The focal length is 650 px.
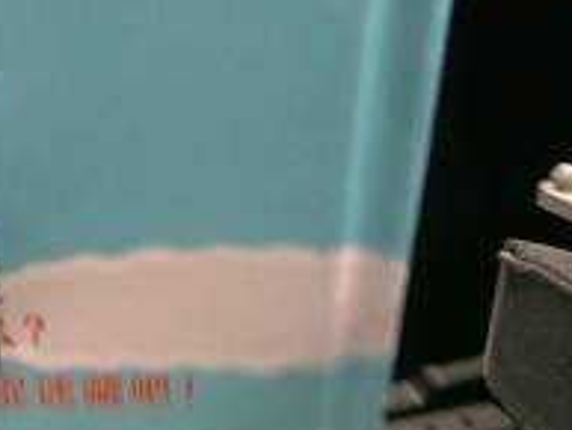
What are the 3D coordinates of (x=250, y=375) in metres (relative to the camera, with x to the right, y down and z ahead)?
(-0.007, 0.032, 0.127)

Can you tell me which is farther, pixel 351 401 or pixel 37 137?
pixel 351 401

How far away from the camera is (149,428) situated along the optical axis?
0.13 m

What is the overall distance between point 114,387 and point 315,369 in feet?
0.13

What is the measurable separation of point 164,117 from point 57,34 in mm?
23

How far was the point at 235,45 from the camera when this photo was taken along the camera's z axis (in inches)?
4.32

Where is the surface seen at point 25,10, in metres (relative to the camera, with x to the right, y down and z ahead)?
(-0.043, -0.034, 0.102)

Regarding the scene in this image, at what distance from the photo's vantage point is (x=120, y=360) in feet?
0.40

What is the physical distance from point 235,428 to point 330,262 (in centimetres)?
4.0

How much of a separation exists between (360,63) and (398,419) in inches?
4.18

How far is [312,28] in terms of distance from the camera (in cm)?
11.1

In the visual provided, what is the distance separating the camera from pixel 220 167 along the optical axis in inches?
4.54

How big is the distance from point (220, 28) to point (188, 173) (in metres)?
0.03

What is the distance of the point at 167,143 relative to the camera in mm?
113

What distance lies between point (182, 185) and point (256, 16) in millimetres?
31

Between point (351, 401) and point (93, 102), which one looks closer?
point (93, 102)

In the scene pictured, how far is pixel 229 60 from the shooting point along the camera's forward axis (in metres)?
0.11

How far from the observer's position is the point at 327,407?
13.2cm

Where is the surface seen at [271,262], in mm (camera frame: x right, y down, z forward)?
(-3, 9, 122)

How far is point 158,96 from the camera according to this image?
110 millimetres
